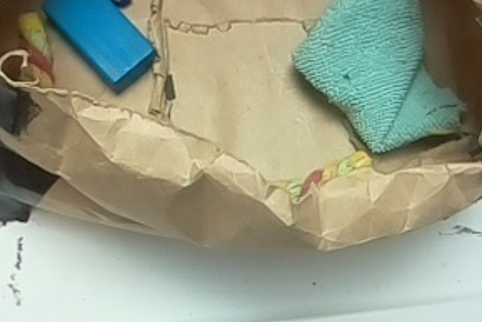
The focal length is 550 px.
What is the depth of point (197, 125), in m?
0.300
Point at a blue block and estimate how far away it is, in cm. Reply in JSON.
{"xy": [97, 30], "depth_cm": 29.2}
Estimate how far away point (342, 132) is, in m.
0.296
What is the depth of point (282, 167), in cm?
29.7
